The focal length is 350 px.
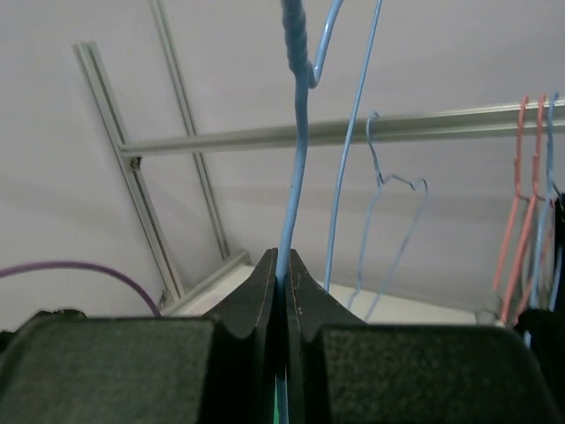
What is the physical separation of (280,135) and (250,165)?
51.2cm

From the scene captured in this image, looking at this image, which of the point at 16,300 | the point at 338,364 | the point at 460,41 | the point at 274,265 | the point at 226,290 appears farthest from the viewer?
the point at 226,290

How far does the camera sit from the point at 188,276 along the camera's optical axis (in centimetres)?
114.0

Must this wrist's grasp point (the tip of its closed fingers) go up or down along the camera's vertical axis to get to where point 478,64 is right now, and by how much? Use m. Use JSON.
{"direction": "up", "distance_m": 0.291}

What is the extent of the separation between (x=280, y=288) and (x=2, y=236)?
2.805ft

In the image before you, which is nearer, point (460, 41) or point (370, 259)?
point (460, 41)

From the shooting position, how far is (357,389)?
0.030 metres

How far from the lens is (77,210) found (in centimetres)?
83.1

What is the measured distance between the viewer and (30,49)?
722mm

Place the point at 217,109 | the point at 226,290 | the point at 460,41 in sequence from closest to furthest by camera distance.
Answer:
the point at 460,41 → the point at 217,109 → the point at 226,290

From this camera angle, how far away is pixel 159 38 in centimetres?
95.5

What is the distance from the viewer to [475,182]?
70.5 centimetres

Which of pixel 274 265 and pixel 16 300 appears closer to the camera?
pixel 274 265

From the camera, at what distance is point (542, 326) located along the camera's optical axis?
29.7 centimetres

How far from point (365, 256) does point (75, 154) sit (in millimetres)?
776

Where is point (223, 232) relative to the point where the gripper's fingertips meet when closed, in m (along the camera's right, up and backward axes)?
(-0.214, -0.041, -1.093)

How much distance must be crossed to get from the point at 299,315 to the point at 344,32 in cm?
76.8

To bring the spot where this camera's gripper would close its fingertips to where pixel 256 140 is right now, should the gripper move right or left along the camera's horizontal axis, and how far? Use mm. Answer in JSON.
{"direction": "left", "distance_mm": 43}

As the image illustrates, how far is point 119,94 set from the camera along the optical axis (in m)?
0.881

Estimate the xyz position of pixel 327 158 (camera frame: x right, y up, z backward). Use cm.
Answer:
(11.1, 14.8, -88.0)

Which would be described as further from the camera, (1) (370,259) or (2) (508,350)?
(1) (370,259)

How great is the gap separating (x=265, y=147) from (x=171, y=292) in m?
0.606

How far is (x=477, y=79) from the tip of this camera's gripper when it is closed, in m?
0.652

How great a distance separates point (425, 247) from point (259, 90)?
576mm

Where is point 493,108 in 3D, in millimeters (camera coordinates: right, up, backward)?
(228, 117, -370)

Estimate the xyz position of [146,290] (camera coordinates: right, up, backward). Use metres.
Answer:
(-0.398, -0.215, -1.000)

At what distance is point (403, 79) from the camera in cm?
69.6
